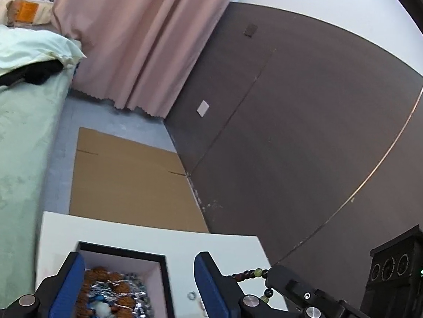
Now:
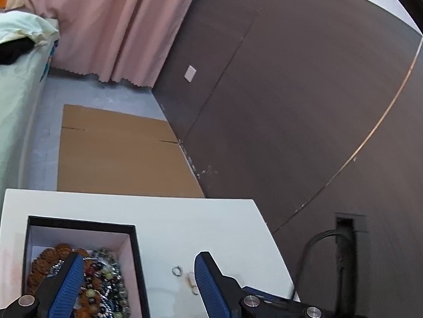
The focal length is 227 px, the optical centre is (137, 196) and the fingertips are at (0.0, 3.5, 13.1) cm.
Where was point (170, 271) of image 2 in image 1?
[185, 296]
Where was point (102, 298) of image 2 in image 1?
[133, 315]
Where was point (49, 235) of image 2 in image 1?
[89, 258]
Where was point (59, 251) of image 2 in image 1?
[97, 273]
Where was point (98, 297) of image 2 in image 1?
[130, 314]
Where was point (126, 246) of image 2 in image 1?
[155, 272]
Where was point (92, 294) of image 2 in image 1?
[125, 311]
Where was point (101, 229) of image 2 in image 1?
[135, 257]
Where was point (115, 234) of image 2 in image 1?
[147, 262]
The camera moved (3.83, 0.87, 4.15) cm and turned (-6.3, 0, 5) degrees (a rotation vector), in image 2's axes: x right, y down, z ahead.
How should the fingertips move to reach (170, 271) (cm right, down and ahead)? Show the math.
Same point in image 1: (185, 296)
Lens distortion: too large to triangulate
Depth by eye: about 26.3 cm
Right of the camera: about 4.0 cm
Down from the camera: about 9.1 cm
From the fingertips = (right, down, depth) - fingertips = (4.0, 9.1, 26.3) - (0.0, 3.5, 13.1) = (4.0, 5.6, 13.2) cm
Between the fingers? no
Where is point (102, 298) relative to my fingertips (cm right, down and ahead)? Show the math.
Same point in image 1: (133, 315)
Lens distortion: too large to triangulate
Depth by eye: about 19.1 cm
Right of the camera: about -3.3 cm
Down from the camera: about 9.3 cm
From the fingertips = (right, down, depth) - fingertips = (-3.3, 9.3, 19.1) - (0.0, 3.5, 13.1) = (-3.3, 5.8, 6.0) cm
Between the fingers? no
